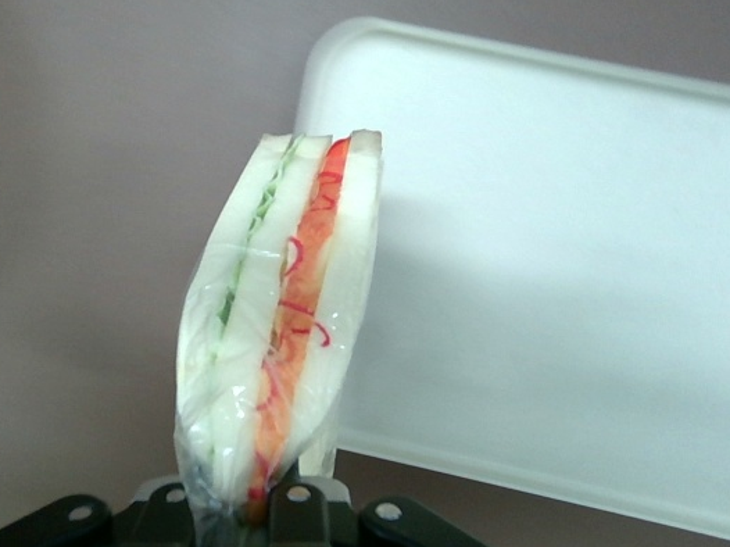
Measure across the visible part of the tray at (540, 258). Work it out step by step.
Physical size ≈ 27.1 cm
Opposite edges: (486, 480), (566, 56)
Apparent size = √((566 - 486)² + (480 - 56)²) = 431 px
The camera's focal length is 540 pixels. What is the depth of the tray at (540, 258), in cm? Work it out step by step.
Distance = focal length × physical size / apparent size = 540 × 27.1 / 431 = 34.0 cm
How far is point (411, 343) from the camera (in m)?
0.348
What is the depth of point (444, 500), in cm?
37.6
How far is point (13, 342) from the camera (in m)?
0.385
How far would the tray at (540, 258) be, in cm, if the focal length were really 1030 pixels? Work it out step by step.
Distance = focal length × physical size / apparent size = 1030 × 27.1 / 431 = 64.8 cm
